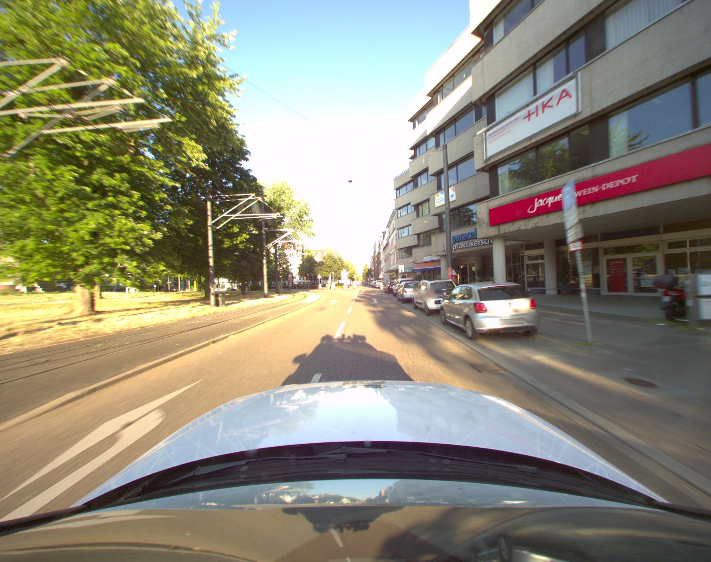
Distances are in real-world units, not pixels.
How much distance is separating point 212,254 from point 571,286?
2467cm

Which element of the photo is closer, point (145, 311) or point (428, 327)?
point (428, 327)

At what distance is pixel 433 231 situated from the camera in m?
34.0

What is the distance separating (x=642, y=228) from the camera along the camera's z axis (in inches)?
532

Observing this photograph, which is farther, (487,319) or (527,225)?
(527,225)

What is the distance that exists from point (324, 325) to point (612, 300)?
13205 millimetres

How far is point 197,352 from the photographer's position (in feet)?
20.8

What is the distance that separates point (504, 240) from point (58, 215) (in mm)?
21395

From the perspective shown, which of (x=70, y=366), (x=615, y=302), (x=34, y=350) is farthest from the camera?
(x=615, y=302)

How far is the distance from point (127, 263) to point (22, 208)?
3934 mm

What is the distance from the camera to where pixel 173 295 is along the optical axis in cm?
2925

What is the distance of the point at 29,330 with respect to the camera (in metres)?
8.38

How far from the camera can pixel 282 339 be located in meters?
7.39

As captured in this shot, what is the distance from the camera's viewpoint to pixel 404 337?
24.4 feet

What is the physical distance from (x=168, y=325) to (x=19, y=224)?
18.5 feet

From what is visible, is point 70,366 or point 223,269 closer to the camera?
point 70,366

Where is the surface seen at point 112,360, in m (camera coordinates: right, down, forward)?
(-5.03, 1.63, 5.40)

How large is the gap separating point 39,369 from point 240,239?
17361mm

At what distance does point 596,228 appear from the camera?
13.2m

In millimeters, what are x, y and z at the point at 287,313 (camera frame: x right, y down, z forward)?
(-3831, 1780, 13998)

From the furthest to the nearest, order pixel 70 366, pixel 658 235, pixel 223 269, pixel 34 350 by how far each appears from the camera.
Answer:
1. pixel 223 269
2. pixel 658 235
3. pixel 34 350
4. pixel 70 366

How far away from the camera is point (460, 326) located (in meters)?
7.57

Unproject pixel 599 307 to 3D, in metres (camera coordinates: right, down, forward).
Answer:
(9.11, 1.06, 10.16)
